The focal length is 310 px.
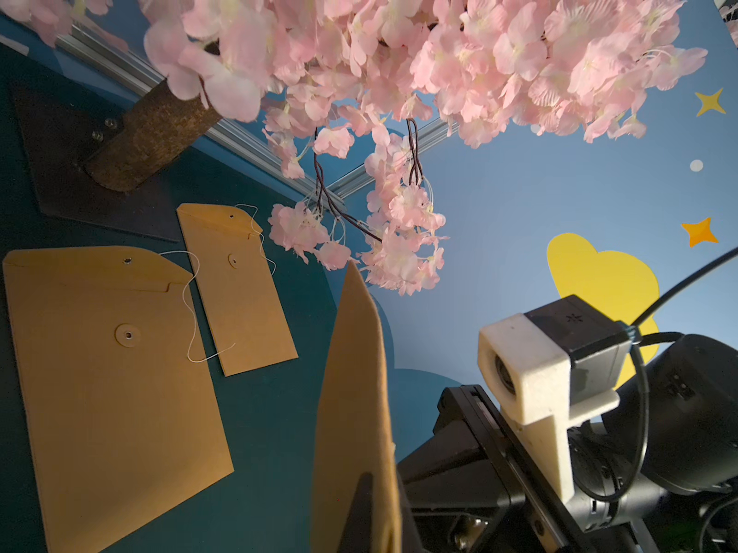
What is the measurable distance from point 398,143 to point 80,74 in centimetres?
36.7

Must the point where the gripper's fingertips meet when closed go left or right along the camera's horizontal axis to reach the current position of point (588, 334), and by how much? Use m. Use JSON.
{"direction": "right", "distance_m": 0.087}

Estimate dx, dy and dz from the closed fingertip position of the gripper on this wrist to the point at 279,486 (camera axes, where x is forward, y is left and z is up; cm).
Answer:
(32.4, 12.7, -21.6)

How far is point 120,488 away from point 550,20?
0.476 m

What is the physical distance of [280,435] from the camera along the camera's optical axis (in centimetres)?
45.3

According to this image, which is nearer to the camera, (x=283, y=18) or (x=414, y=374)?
(x=283, y=18)

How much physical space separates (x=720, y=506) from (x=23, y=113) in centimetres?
59.6

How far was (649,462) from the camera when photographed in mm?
158

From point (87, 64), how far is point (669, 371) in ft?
1.898

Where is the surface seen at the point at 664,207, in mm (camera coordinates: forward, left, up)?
(613, -593, 127)

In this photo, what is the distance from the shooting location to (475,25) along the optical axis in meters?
0.218

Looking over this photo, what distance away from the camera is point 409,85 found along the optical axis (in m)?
0.237

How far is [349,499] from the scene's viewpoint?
0.333ft

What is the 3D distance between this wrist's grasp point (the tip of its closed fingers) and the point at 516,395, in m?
0.064

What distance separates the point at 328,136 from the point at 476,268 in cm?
52.6

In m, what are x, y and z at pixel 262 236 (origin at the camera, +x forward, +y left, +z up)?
(0.605, 0.203, 0.068)

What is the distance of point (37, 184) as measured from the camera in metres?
0.306

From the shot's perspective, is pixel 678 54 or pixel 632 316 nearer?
pixel 678 54

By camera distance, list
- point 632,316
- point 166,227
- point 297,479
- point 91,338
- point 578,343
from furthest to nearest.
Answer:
point 632,316 → point 297,479 → point 166,227 → point 91,338 → point 578,343

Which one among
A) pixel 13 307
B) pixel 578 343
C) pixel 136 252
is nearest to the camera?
pixel 578 343

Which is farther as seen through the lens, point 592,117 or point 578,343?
point 592,117

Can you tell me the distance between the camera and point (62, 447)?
244mm

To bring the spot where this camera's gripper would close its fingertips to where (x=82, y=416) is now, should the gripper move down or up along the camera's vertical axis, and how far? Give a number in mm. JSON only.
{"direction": "down", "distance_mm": 54}

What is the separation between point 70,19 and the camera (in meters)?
0.162

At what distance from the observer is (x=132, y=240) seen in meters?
0.369

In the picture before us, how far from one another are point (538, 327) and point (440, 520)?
10.0cm

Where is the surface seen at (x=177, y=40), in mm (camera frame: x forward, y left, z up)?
(137, 78, 90)
